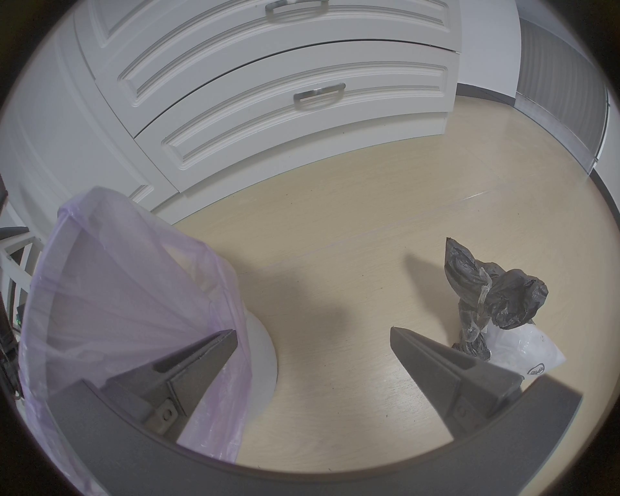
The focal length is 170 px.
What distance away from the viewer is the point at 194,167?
321 mm

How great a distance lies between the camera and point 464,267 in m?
0.126

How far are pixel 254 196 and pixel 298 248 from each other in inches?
8.10

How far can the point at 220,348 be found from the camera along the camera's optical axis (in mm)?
72

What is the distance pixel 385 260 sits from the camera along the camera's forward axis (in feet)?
0.785

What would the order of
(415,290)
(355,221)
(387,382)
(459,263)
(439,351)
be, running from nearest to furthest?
(439,351)
(459,263)
(387,382)
(415,290)
(355,221)

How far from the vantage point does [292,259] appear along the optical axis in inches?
11.02

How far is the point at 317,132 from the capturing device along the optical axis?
0.340m

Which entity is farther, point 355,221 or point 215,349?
point 355,221

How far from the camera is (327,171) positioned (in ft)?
1.243

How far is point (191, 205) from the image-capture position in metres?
0.412

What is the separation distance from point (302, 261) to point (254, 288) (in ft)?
0.304

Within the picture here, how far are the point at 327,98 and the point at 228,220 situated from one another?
0.351 m

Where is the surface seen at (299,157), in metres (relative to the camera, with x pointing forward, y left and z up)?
(0.390, 0.027, 0.228)

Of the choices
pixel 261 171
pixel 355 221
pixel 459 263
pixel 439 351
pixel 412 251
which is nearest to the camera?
pixel 439 351

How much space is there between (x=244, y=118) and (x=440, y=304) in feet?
1.533

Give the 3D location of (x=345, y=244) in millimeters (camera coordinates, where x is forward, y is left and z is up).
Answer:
(270, -57, 7)

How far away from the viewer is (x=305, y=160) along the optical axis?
0.402 metres

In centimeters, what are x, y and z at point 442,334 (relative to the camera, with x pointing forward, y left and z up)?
(16.8, -17.2, -11.1)

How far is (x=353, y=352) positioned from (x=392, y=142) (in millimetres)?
505

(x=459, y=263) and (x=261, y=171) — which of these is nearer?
(x=459, y=263)

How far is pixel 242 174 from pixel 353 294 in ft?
1.244

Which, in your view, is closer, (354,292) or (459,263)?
(459,263)
